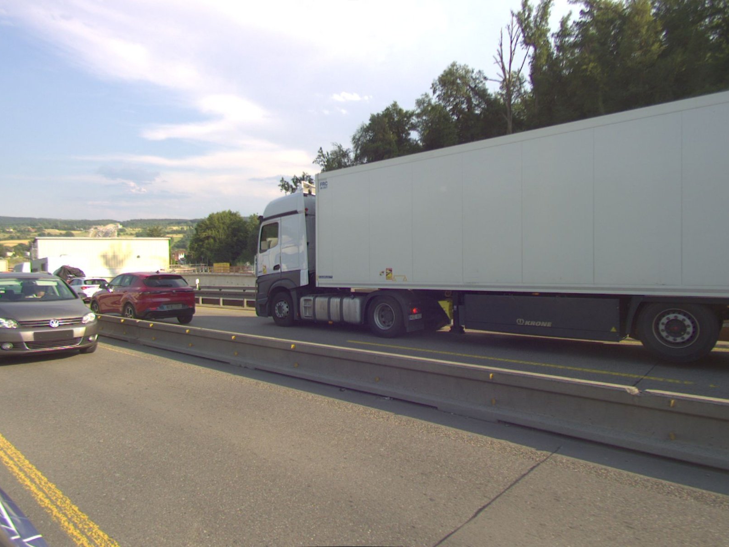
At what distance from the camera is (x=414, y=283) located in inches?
391

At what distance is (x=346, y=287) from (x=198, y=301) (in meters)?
4.81

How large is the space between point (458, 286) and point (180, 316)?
782 centimetres

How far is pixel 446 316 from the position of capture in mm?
10427

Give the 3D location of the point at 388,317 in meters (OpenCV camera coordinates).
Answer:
(0.56, 0.99, 10.51)

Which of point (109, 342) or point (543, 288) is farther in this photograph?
point (109, 342)

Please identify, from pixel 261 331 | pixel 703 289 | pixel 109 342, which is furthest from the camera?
pixel 261 331

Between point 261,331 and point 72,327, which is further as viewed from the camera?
point 261,331

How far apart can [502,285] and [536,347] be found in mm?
1308

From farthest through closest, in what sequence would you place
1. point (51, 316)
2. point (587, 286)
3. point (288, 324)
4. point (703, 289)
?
point (288, 324) > point (51, 316) > point (587, 286) > point (703, 289)

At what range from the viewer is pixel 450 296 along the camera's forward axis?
11607 millimetres

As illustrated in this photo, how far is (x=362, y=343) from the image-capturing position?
32.0 feet

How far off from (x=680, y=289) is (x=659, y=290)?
28cm

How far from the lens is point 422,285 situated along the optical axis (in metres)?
9.75

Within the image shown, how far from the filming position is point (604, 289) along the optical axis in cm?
755

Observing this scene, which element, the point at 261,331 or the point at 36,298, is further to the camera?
the point at 261,331

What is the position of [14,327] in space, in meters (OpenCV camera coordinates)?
(-6.21, 0.93, 7.96)

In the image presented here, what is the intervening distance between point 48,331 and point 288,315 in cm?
570

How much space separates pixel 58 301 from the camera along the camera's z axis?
29.4 feet

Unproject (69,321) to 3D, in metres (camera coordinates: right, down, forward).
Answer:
(-5.71, 0.90, 8.67)

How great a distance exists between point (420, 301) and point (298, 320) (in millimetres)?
3743

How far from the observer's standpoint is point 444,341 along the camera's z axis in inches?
379

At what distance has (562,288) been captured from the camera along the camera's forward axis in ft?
26.1
